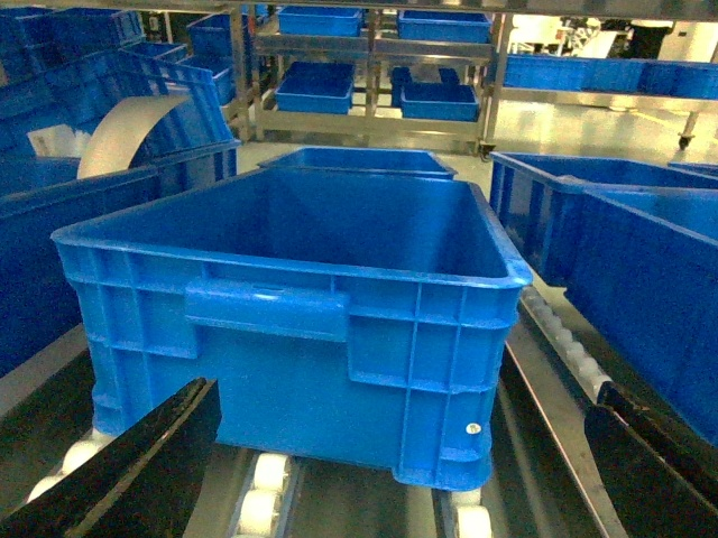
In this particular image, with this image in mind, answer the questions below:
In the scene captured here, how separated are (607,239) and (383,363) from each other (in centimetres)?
41.8

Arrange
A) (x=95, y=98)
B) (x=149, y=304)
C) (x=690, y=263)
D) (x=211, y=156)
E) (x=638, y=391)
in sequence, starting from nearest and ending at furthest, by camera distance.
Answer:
(x=149, y=304) → (x=690, y=263) → (x=638, y=391) → (x=95, y=98) → (x=211, y=156)

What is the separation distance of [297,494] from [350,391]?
4.70 inches

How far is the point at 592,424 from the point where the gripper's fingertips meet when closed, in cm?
4.4

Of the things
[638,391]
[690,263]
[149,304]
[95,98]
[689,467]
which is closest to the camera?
[689,467]

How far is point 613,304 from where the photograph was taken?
563mm

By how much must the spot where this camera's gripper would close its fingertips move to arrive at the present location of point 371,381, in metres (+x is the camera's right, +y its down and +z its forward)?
(-0.007, 0.047, 0.206)

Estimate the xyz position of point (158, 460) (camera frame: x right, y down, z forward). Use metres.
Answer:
(-0.035, 0.031, 0.075)

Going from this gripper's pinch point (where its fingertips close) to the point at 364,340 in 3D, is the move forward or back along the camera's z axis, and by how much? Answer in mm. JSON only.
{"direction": "forward", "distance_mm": 200}

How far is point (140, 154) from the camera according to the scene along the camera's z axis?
0.72 m

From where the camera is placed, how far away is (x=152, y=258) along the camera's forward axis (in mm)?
300

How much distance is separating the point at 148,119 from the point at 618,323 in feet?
2.29

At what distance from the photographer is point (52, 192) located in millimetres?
475

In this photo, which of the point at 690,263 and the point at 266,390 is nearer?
the point at 266,390

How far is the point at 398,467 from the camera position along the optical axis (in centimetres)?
33.3

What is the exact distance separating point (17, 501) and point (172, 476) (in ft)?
1.27

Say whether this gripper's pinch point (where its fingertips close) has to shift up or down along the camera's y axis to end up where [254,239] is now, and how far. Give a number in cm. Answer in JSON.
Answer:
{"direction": "up", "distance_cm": 8.3}

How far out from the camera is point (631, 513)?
0.09 m

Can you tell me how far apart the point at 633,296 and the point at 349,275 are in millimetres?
398

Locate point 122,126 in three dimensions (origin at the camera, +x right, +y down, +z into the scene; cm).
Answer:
(-36.4, -22.8, 66.4)

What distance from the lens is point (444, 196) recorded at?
0.66m

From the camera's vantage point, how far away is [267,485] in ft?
1.11

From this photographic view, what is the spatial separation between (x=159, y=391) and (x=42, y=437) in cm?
13.8

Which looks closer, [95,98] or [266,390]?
[266,390]

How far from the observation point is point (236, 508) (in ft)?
1.07

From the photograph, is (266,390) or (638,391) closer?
(266,390)

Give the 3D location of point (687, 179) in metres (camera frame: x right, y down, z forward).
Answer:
(0.636, -0.199, 0.893)
